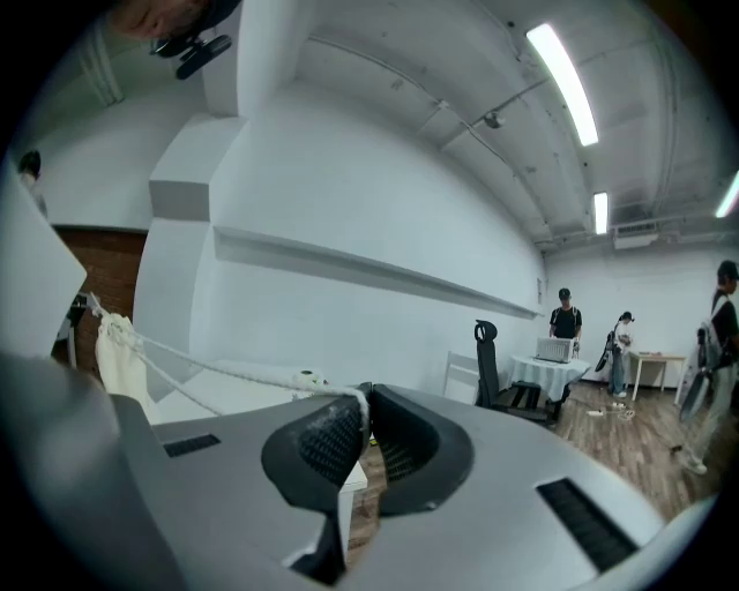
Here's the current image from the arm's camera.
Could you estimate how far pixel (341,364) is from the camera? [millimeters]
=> About 1175 mm
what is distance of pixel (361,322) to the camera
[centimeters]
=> About 127.2 cm
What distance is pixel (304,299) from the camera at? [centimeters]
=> About 109.0 cm
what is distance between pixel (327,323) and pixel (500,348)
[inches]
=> About 102.6 in
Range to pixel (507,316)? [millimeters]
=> About 2458 mm
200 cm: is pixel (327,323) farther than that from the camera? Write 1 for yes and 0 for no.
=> 0
